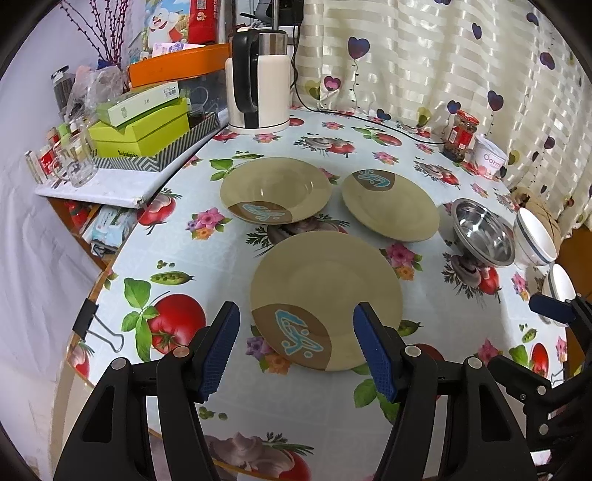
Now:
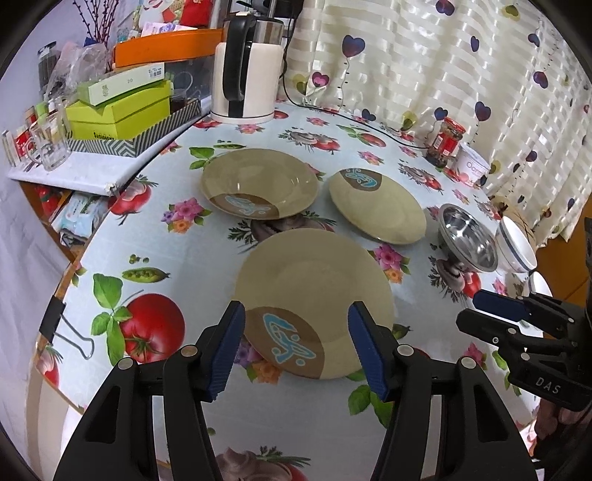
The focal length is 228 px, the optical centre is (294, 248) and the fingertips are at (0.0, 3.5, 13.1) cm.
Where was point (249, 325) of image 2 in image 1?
[261, 320]
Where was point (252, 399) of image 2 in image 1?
[263, 388]
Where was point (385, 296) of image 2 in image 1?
[395, 294]
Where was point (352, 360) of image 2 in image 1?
[360, 355]
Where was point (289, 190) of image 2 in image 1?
[303, 195]
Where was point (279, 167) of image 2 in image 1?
[293, 174]
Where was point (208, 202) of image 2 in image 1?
[228, 211]
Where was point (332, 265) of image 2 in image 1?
[343, 264]
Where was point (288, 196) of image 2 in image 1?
[302, 201]
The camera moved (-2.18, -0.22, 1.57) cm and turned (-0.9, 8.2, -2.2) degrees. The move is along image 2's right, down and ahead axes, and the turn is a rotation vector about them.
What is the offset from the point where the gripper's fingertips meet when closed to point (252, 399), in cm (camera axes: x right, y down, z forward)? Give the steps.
Match in image 1: (263, 388)
Lens distortion: significant, but it mostly cancels in the depth
Without the rotation = (263, 388) rotated by (0.9, -8.2, 2.2) degrees = (224, 386)
Parallax in x = 224 − 252 = -28 px
Pixels from centre = 224 − 294 = -70 px
Depth = (focal length × move right − pixels from centre × move ahead) / parallax = (228 × (-2.18) − (-70) × 1.57) / (-28) = (-497.04 − (-109.9)) / (-28) = -387.14 / (-28) = 13.8 cm
Right of the camera ≈ -3.1 cm
Down from the camera ≈ 11.0 cm
From the fingertips = (right, down, depth) − fingertips = (-3.1, 11.0, 13.8) − (0.0, 3.5, 13.1) = (-3.1, 7.5, 0.7) cm
Between the fingers? no
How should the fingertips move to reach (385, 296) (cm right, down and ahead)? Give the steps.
Match in image 1: (395, 294)
Lens distortion: small
Without the rotation = (395, 294) rotated by (0.9, -8.2, 2.2) degrees = (356, 291)
Parallax in x = 356 − 385 = -29 px
Pixels from centre = 356 − 294 = 62 px
Depth = (focal length × move right − pixels from centre × move ahead) / parallax = (228 × (-2.18) − 62 × 1.57) / (-29) = (-497.04 − 97.34) / (-29) = -594.38 / (-29) = 20.5 cm
Right of the camera ≈ 8.8 cm
Down from the camera ≈ 4.6 cm
From the fingertips = (right, down, depth) − fingertips = (8.8, 4.6, 20.5) − (0.0, 3.5, 13.1) = (8.8, 1.1, 7.4) cm
Between the fingers? no
